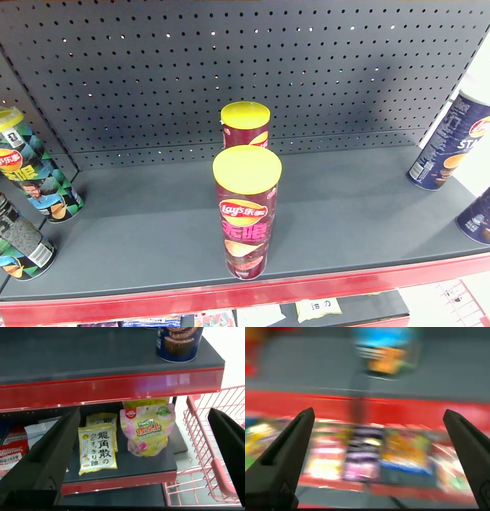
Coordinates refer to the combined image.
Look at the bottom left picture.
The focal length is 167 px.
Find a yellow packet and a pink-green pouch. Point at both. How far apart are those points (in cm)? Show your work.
Yellow packet: pixel (97, 449), depth ≈ 61.1 cm
Pink-green pouch: pixel (147, 429), depth ≈ 53.6 cm
Difference across the image ≈ 19.3 cm
Depth difference = 61.1 - 53.6 = 7.5 cm
Straight-line distance = √(difference across the image² + depth difference²) = √(19.3² + 7.5²) = 20.7 cm
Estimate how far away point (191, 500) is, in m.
0.960
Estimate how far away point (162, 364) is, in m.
0.252
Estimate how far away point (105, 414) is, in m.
0.697
